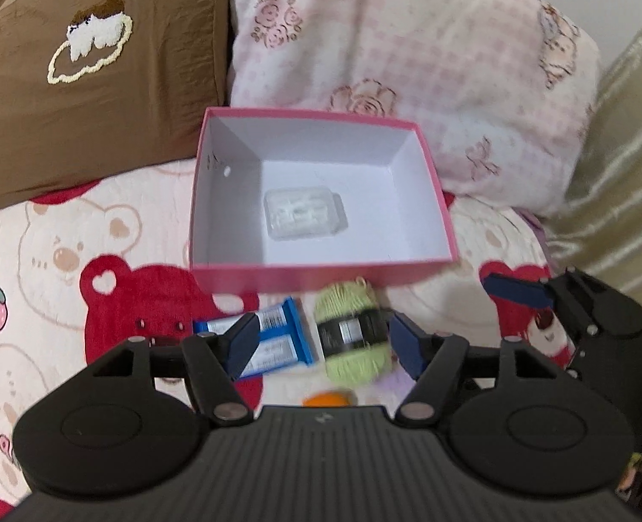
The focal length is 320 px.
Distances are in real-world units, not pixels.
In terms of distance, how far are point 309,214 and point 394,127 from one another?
171mm

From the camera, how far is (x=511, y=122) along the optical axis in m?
0.40

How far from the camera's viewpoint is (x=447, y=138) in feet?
1.41

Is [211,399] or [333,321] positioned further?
[333,321]

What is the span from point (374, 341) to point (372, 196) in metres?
0.24

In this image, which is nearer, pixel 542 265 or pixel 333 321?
pixel 333 321

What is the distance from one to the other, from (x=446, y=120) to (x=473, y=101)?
53mm

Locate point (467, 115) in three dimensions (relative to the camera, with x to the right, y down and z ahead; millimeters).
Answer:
(224, -219, 410)

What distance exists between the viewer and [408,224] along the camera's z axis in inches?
17.41

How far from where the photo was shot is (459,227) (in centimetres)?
48.4

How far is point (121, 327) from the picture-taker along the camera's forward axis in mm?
329

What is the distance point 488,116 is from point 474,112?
0.086ft

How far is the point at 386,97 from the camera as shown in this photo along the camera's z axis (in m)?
0.40

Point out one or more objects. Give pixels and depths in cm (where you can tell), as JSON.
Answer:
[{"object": "clear plastic case", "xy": [304, 214]}, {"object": "blue packet", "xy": [285, 336], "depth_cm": 35.6}, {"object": "bedspread", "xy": [55, 246], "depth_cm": 33.8}]

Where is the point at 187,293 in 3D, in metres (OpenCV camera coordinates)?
(-0.164, 0.042, 0.366)

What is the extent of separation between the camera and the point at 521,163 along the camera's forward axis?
1.442 feet

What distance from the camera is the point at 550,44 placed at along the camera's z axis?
30.9cm
